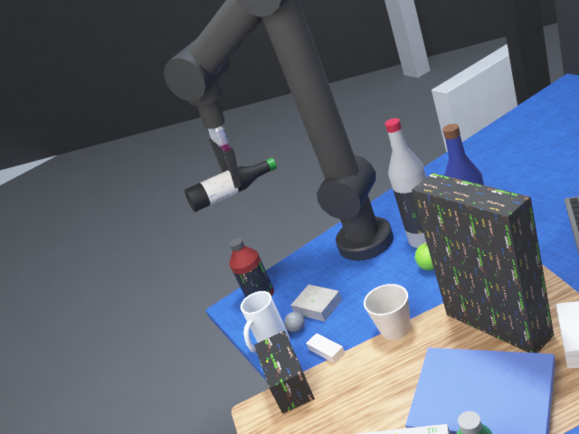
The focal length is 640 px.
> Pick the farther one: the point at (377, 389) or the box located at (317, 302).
the box located at (317, 302)
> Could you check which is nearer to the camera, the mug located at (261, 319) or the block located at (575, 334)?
the block
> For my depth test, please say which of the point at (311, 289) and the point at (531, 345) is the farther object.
the point at (311, 289)
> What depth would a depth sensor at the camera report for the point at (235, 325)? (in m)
1.44 metres
